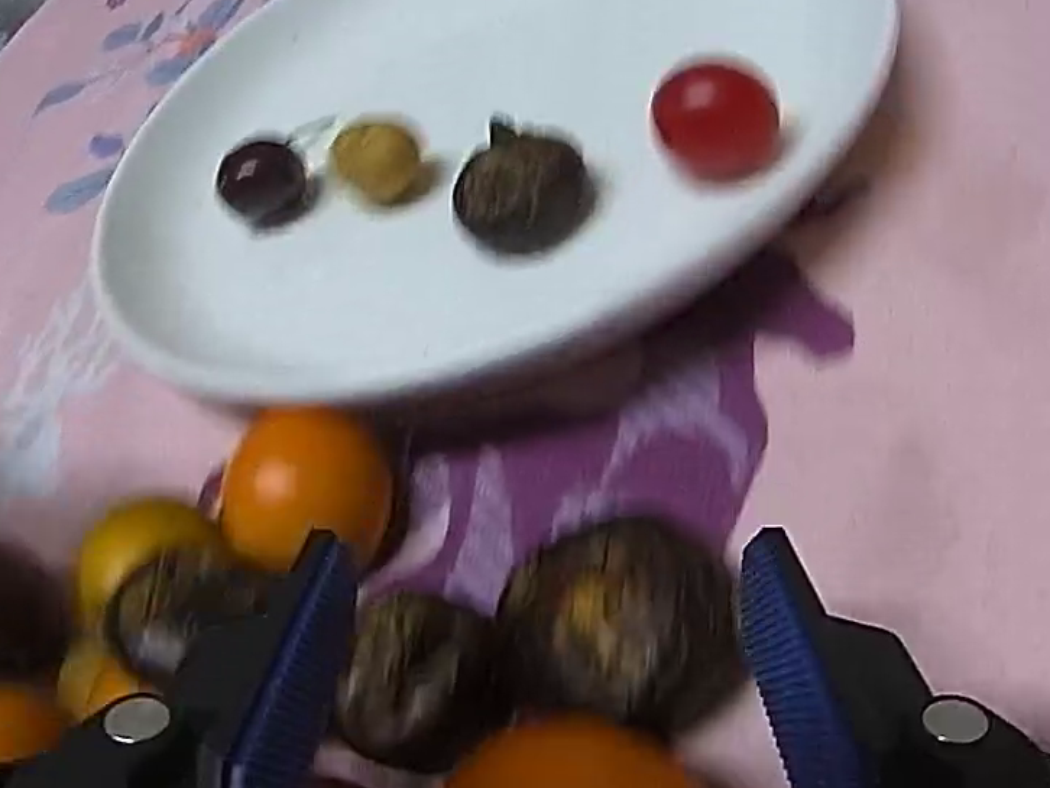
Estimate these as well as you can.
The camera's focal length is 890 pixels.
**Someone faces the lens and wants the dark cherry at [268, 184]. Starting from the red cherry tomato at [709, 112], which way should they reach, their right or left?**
right

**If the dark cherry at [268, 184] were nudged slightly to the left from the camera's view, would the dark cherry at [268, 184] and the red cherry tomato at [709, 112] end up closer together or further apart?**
further apart

